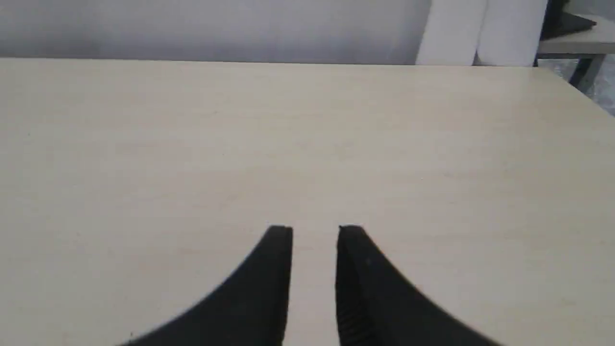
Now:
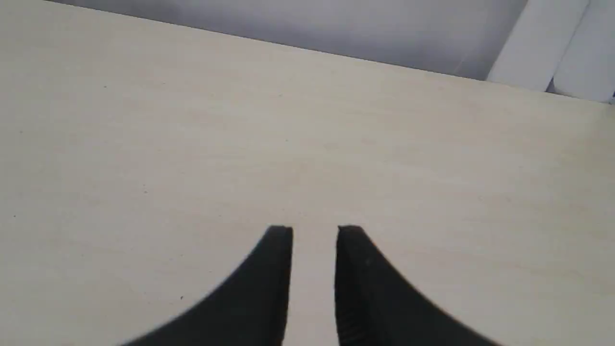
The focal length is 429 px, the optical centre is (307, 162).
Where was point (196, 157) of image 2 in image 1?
[134, 190]
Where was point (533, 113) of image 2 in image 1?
[463, 87]
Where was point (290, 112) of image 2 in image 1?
[227, 127]
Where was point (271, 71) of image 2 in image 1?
[203, 89]
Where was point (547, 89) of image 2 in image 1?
[473, 63]
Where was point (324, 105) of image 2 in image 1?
[261, 114]
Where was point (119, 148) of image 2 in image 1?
[51, 195]
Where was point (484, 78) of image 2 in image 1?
[414, 61]
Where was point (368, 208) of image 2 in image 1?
[315, 208]
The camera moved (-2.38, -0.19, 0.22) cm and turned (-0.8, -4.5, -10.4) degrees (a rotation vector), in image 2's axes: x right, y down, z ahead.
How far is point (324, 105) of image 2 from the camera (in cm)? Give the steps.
Match in image 1: (261, 114)
Lens distortion: small
Without the rotation = (261, 114) rotated by (0.8, 4.5, 10.4) degrees = (305, 104)
Disparity in x = 305 - 324 = -19 px
Pixels from centre = 305 - 307 = -2 px
Depth = (focal length * move right - pixels from centre * move ahead) / disparity = (429 * (-2.38) - (-2) * 0.22) / (-19) = (-1021.02 - (-0.44)) / (-19) = -1020.58 / (-19) = 53.7 cm
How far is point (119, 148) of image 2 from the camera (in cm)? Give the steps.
Match in image 1: (51, 195)
Lens distortion: small
Without the rotation = (51, 195) rotated by (0.8, 4.5, 10.4) degrees = (94, 146)
Disparity in x = 94 - 119 = -25 px
Pixels from centre = 94 - 307 = -213 px
Depth = (focal length * move right - pixels from centre * move ahead) / disparity = (429 * (-2.38) - (-213) * 0.22) / (-25) = (-1021.02 - (-46.86)) / (-25) = -974.16 / (-25) = 39.0 cm
